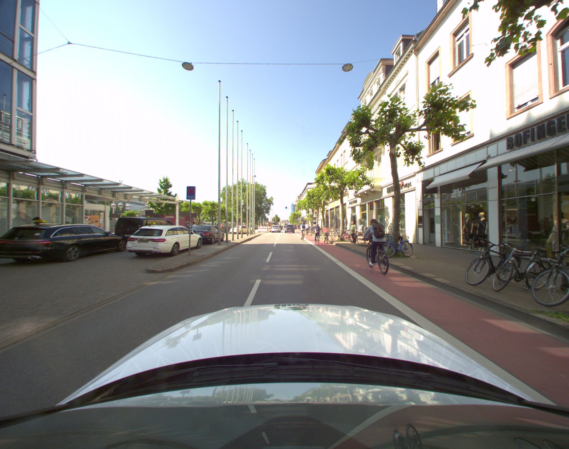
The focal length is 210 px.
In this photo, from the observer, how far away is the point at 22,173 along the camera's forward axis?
11131 millimetres

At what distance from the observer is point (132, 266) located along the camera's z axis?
8048 millimetres

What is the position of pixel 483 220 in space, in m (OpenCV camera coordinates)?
(9.77, -0.12, 10.65)

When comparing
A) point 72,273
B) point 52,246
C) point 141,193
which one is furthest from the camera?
point 141,193

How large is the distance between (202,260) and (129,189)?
11.4 metres

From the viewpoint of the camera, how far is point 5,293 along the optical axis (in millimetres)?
4775

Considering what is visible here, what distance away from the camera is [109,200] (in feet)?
58.9

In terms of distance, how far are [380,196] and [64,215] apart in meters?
24.7

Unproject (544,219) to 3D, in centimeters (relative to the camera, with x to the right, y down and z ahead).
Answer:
(1028, -16, 856)

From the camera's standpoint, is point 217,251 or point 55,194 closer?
point 217,251

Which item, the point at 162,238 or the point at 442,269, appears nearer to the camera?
the point at 442,269

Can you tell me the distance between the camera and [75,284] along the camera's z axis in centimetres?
554

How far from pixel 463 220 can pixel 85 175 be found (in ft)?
74.3

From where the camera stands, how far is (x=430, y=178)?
1393 cm

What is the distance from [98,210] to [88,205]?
764mm

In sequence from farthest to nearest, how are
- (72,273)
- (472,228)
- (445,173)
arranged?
(445,173), (472,228), (72,273)

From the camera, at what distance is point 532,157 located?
8717 mm

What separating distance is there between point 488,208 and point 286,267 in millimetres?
9916

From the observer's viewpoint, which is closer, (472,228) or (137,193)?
(472,228)

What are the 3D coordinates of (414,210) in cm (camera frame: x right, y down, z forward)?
(926, -90, 1566)

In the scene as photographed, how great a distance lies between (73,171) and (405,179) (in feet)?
71.3

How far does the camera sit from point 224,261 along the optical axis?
9281 mm

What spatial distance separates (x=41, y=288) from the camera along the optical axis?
16.8 feet
